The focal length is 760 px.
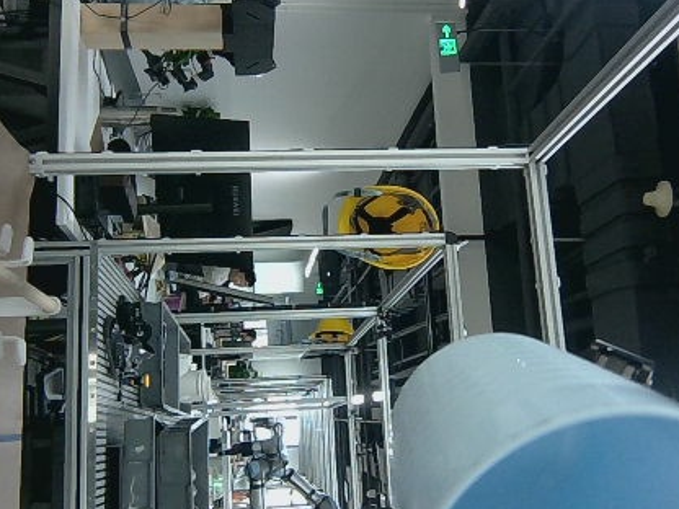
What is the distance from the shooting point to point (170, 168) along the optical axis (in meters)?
1.323

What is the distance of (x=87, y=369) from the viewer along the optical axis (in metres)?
1.789

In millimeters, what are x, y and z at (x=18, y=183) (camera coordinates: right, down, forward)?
(-531, -117, 1260)

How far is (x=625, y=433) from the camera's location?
0.603ft

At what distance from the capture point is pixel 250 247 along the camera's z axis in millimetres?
1900

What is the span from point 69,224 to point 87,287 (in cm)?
16.8

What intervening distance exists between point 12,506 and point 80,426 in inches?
23.54

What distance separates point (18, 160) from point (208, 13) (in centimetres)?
101.4

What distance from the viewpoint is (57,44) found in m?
2.034

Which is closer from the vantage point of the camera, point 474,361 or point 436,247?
point 474,361

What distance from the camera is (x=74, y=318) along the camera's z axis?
1814mm

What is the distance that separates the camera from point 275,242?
1.902 metres

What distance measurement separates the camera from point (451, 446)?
0.142 m

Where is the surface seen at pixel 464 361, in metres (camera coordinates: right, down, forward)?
(0.030, 0.026, 0.183)

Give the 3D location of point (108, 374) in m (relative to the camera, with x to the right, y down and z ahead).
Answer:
(-0.593, 0.308, 1.936)

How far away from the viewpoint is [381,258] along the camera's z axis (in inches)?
77.02

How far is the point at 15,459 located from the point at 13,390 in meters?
0.109

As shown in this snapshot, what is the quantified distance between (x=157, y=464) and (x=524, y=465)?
6.258 feet

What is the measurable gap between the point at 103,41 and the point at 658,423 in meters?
2.219
